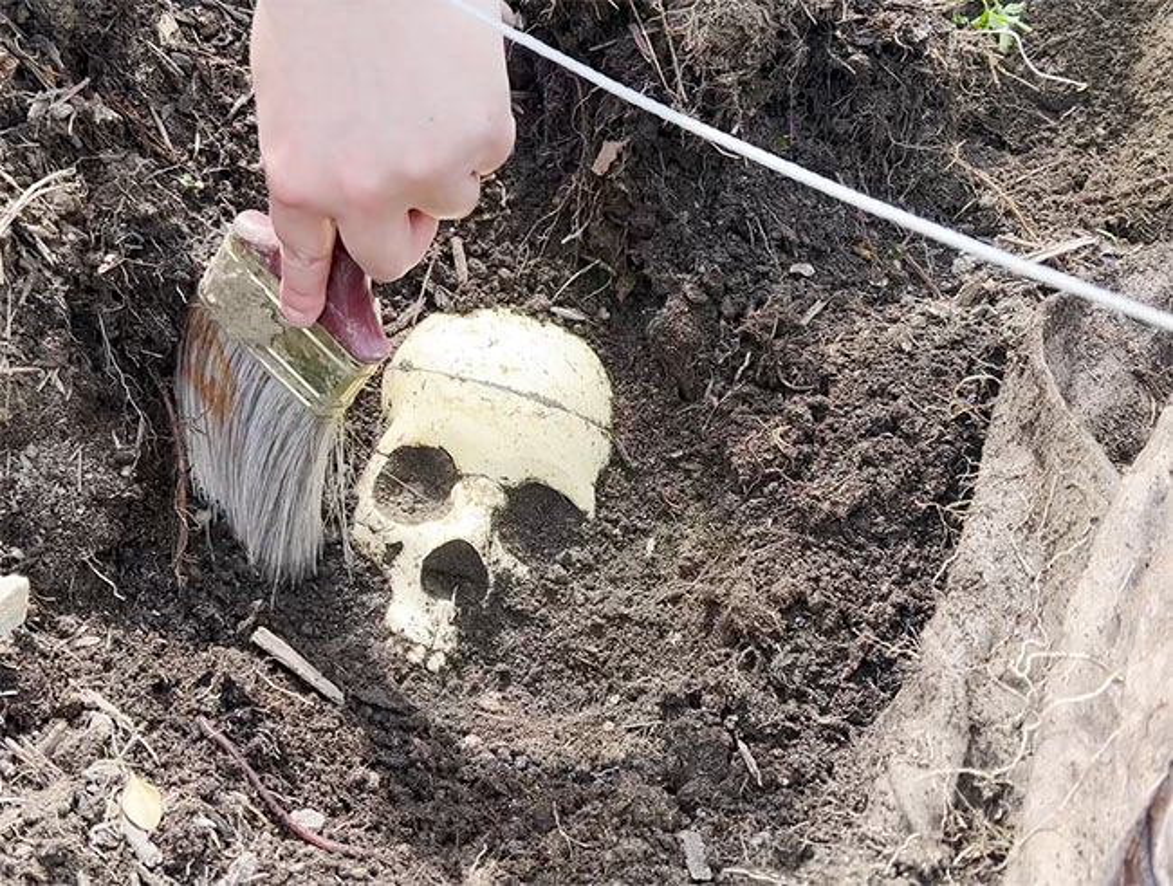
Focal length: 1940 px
The range from the camera to the brush bristle @ (255, 452) is 69 cm.
Lengthwise, the small wood stick @ (177, 489) comes in at around 7 cm.
The estimated depth of the skull @ (486, 448) from the camera is 69 cm.
In the real world, the longest dimension of the brass ferrule @ (277, 336) is about 7 cm.
The width of the paintbrush @ (273, 396) is 6 cm.
The real-world width of the skull @ (486, 448) is close to 8 cm.
A string stretched from the brass ferrule @ (277, 336) to the wooden brush handle @ (340, 291) would measure 5 cm.
